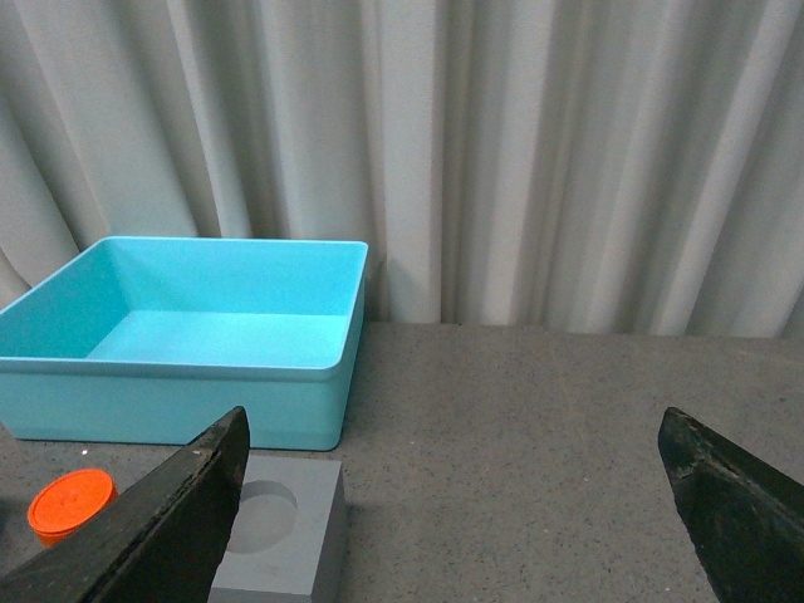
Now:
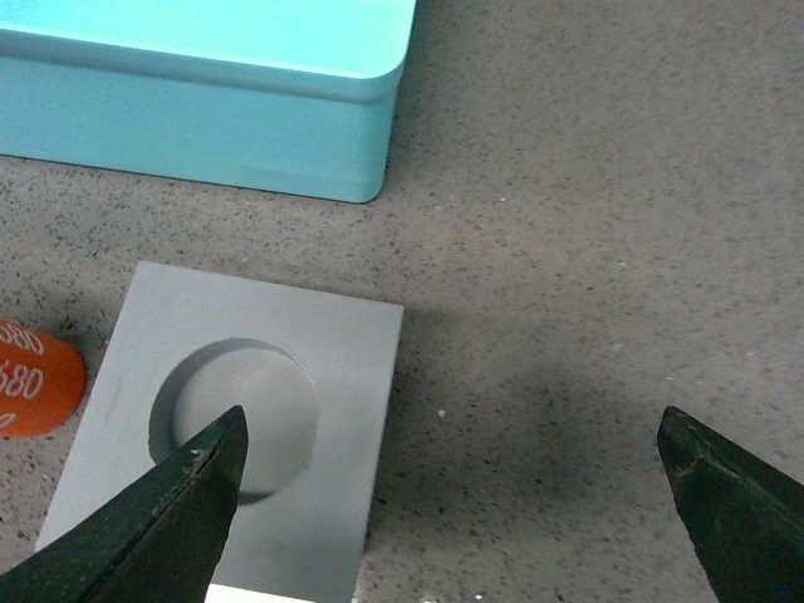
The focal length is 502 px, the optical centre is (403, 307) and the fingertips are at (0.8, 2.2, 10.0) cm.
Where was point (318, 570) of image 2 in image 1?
[292, 575]
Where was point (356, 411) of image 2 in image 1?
[317, 506]
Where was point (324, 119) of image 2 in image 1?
[304, 393]
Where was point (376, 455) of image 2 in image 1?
[326, 524]
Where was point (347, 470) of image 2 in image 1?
[311, 531]
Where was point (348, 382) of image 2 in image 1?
[313, 494]
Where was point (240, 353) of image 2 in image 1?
[257, 497]
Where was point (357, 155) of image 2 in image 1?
[322, 414]
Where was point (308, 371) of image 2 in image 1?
[293, 492]
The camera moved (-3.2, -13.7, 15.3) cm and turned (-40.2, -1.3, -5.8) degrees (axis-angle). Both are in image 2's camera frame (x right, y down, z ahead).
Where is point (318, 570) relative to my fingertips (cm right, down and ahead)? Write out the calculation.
Same point in image 1: (292, 575)
Lens distortion: small
Without the rotation = (292, 575) rotated by (40.2, 1.3, 5.8) degrees = (307, 189)
Parallax in y = 189 − 570 = -381 px
Pixels from centre = 189 − 307 = -118 px
Depth = (focal length × move down − pixels from centre × move ahead) ÷ parallax = (502 × (-13.7) − (-118) × 15.3) ÷ (-381) = (-6877.4 − (-1805.4)) ÷ (-381) = -5072 ÷ (-381) = 13.3 cm
Right of the camera = (x − centre x) × depth ÷ focal length = (318 − 403) × 13.3 ÷ 502 = -2.3 cm
Down from the camera = (y − centre y) × depth ÷ focal length = (570 − 307) × 13.3 ÷ 502 = 7.0 cm
Offset = (right, down, depth) − fingertips = (-2.3, 7.0, 13.3) − (0.8, 2.2, 10.0) = (-3.1, 4.8, 3.3) cm
Between the fingers? no
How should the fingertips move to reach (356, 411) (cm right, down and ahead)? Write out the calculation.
Same point in image 1: (317, 506)
Lens distortion: small
Without the rotation = (317, 506) rotated by (40.2, 1.3, 5.8) degrees = (329, 130)
Parallax in y = 130 − 411 = -281 px
Pixels from centre = 130 − 307 = -177 px
Depth = (focal length × move down − pixels from centre × move ahead) ÷ parallax = (502 × (-13.7) − (-177) × 15.3) ÷ (-281) = (-6877.4 − (-2708.1)) ÷ (-281) = -4169.3 ÷ (-281) = 14.8 cm
Right of the camera = (x − centre x) × depth ÷ focal length = (356 − 403) × 14.8 ÷ 502 = -1.4 cm
Down from the camera = (y − centre y) × depth ÷ focal length = (411 − 307) × 14.8 ÷ 502 = 3.1 cm
Offset = (right, down, depth) − fingertips = (-1.4, 3.1, 14.8) − (0.8, 2.2, 10.0) = (-2.2, 0.9, 4.8) cm
Between the fingers? no
